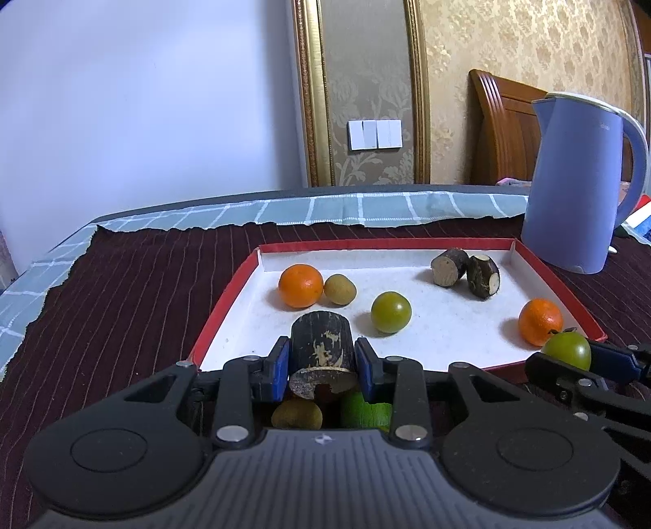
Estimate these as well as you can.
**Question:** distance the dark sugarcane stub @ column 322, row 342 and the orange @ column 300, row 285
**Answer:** 14.3 centimeters.

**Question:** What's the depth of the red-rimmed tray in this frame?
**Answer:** 26.5 centimeters.

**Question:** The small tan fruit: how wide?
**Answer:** 3.1 centimeters.

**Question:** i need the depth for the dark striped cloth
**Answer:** 33.7 centimeters.

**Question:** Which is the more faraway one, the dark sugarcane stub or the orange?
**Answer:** The orange.

